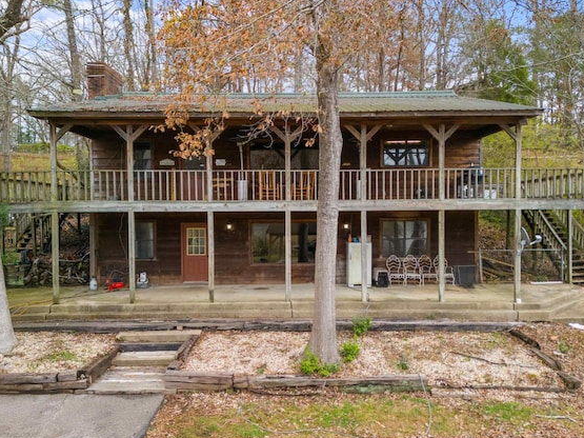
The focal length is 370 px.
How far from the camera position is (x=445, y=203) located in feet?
36.2

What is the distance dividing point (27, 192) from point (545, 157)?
24.5 meters

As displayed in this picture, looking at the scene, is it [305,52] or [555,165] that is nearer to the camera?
[305,52]

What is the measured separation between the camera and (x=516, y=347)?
893cm

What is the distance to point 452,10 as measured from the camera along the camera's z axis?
29.9ft

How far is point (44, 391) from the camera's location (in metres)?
7.04

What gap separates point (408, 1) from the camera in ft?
25.7

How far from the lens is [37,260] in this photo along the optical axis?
42.6 ft

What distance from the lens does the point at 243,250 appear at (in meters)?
13.4

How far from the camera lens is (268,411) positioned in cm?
639

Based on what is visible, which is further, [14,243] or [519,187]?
[14,243]

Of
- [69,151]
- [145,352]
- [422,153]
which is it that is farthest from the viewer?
[69,151]

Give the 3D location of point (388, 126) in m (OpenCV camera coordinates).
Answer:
(3.10, -2.95, 12.00)

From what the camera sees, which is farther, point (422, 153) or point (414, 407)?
point (422, 153)

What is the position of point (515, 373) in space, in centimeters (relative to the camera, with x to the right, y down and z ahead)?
(446, 308, 760)

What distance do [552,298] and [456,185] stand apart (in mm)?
4282

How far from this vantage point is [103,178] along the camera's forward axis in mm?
13000

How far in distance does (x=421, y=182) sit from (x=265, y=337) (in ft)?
26.1

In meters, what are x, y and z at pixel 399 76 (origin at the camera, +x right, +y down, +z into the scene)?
(7.48, -9.96, 26.12)

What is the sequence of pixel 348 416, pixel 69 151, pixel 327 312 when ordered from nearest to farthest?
pixel 348 416 → pixel 327 312 → pixel 69 151

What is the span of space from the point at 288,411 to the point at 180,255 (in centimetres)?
819

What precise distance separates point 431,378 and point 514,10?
7483 mm

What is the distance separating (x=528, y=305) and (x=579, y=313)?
5.01 ft
